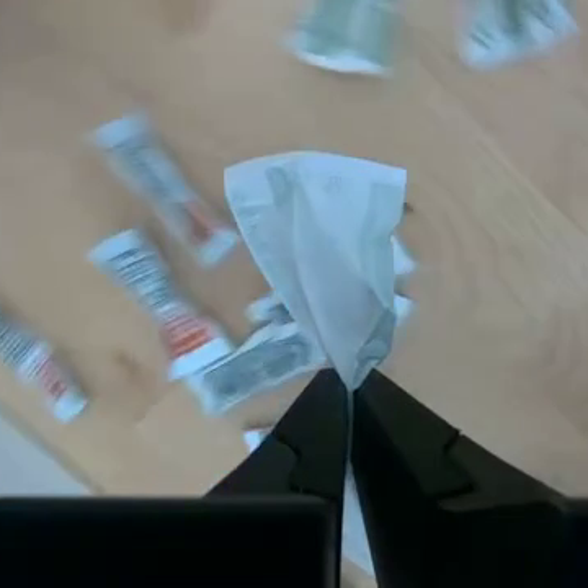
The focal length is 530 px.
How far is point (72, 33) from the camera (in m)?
0.179
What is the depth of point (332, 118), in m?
0.174
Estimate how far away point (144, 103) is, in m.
0.183
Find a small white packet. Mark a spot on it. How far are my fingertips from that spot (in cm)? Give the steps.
Where the fingertips would meet: at (342, 386), depth ≈ 10.9 cm
Small white packet: at (520, 26), depth ≈ 15.5 cm
Forward = object depth - fingertip depth = 15.5 - 10.9 = 4.6 cm
Right of the fingertips ≈ 5.7 cm
Down from the fingertips ≈ -9.8 cm
Straight-line distance = √(forward² + right² + down²) = √(4.6² + 5.7² + (-9.8)²) = 12.2 cm
